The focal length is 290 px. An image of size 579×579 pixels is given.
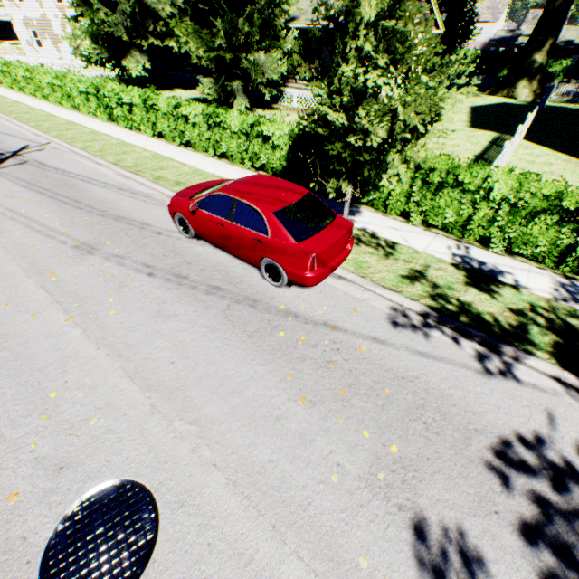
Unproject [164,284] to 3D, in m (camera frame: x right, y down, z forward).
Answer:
(-2.71, -0.11, 6.26)

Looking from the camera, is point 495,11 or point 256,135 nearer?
point 256,135

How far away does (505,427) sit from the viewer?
418cm

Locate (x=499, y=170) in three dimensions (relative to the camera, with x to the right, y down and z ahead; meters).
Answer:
(4.85, -2.74, 6.68)

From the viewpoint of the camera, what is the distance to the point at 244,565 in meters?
3.01

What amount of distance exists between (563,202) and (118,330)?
9.22m

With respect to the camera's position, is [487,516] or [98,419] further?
[98,419]

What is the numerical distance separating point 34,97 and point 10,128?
884cm

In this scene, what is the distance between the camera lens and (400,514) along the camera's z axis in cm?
337

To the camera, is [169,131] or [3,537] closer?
[3,537]

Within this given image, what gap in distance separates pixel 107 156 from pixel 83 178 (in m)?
2.15

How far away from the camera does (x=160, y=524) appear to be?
10.6 feet

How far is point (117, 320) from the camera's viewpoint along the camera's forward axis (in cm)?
545

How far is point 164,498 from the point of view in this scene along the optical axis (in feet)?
11.2

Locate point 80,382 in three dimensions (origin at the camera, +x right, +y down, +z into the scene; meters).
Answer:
(-3.26, 1.44, 4.50)

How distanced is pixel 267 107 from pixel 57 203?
1672cm

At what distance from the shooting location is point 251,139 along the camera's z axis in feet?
34.6

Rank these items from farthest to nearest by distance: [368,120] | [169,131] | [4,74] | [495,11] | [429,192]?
[495,11] > [4,74] > [169,131] > [429,192] > [368,120]

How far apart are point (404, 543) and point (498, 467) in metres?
1.64

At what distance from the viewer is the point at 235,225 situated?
614cm

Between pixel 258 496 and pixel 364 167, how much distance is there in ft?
19.5

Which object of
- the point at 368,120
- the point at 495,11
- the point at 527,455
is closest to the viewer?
the point at 527,455

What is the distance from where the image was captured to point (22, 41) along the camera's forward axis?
32.0 m
